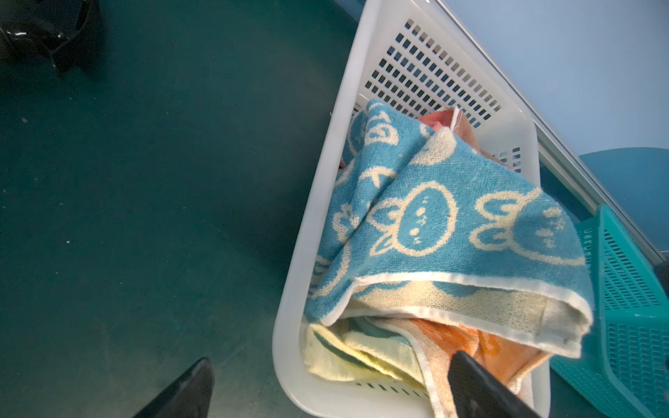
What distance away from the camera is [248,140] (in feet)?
0.775

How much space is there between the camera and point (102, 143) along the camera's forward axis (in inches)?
7.20

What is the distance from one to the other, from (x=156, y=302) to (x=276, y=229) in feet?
0.354

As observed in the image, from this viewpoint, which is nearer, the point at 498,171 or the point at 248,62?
the point at 498,171

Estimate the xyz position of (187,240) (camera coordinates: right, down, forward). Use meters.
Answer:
(-0.120, 0.015, 0.196)

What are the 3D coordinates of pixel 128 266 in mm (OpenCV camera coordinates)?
(-152, 32, 176)

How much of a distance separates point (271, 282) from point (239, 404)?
0.093 meters

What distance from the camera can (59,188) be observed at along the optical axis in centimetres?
16.7

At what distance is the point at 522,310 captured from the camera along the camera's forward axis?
142 mm

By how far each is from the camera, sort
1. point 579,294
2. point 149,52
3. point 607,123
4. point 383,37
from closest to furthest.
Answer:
point 579,294
point 149,52
point 383,37
point 607,123

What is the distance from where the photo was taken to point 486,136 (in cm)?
32.0

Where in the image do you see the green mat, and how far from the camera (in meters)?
(145, 181), 0.191 meters

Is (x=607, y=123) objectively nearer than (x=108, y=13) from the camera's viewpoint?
No

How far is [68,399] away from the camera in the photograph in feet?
0.491

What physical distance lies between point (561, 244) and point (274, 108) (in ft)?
0.871

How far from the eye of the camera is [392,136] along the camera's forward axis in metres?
0.164

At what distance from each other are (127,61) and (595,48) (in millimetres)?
525

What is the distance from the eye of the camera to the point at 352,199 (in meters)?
0.161
